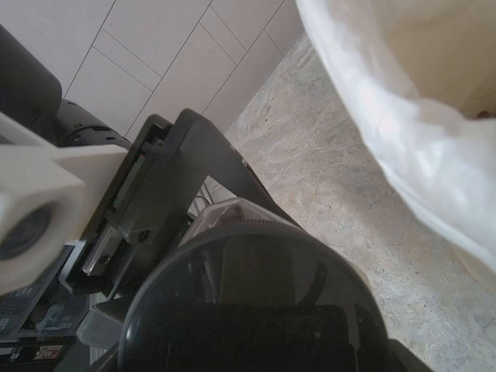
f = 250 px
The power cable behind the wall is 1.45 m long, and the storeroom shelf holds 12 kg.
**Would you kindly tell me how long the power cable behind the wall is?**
The power cable behind the wall is 1.45 m long.

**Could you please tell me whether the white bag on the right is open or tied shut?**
The white bag is open at the top.

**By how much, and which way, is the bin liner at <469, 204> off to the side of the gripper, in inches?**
right: 1.5

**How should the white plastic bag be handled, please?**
Please grip it gently by its edge, as the thin plastic could tear or snag.

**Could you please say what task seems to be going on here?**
It isn't certain, but the gripper may be about to drop something into the white bag or take something out of it.

